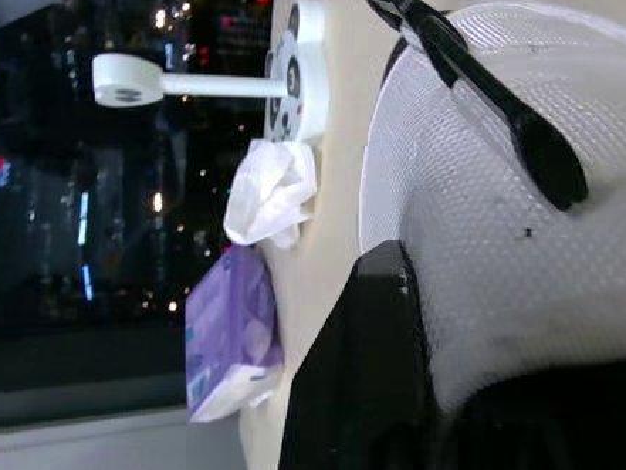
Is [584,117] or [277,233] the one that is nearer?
[584,117]

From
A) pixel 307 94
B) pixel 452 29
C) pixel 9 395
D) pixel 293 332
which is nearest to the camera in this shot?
pixel 452 29

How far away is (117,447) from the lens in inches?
34.18

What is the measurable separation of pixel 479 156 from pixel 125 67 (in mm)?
359

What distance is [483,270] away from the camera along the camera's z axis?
0.061 metres

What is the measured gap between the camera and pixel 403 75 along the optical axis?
0.352 ft

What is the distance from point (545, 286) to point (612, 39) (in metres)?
0.078

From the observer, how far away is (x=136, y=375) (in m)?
0.866

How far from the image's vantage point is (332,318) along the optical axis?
0.220 ft

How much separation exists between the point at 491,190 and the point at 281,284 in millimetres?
390

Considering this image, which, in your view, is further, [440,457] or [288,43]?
[288,43]

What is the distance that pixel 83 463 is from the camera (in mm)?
865

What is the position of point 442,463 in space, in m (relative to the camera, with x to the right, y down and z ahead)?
(0.014, 0.025, 0.061)

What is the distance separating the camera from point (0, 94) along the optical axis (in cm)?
97.7

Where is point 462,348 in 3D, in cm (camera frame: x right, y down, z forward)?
(1.6, 1.2, 5.9)

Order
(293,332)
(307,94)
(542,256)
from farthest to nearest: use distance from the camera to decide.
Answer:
(293,332) > (307,94) > (542,256)

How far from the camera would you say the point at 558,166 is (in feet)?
0.198

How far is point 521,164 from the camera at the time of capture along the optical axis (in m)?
0.063

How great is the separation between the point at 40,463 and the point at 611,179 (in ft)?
3.157

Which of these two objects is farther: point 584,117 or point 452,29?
point 452,29

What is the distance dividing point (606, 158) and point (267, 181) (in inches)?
12.68

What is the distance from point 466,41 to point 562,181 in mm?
47

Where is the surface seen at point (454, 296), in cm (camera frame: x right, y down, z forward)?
(1.6, 0.7, 6.3)
